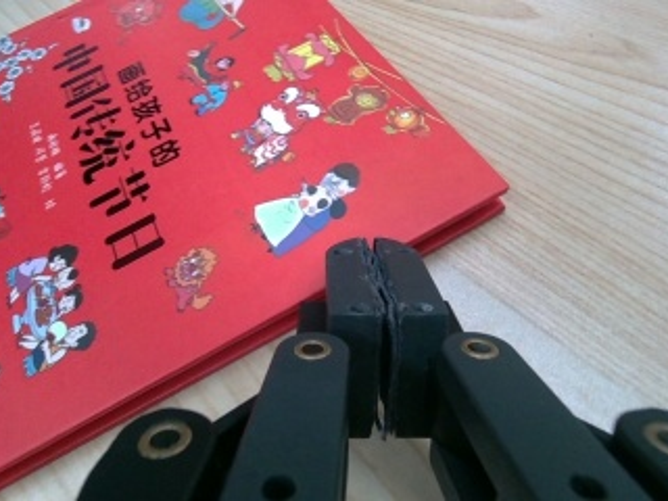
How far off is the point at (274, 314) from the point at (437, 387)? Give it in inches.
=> 1.5 inches
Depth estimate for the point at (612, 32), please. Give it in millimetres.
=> 145 millimetres
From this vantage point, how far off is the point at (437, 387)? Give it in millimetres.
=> 71 millimetres
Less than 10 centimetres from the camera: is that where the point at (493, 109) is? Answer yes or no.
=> no
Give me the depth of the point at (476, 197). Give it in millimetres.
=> 116 millimetres
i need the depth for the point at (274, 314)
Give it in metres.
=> 0.096 metres
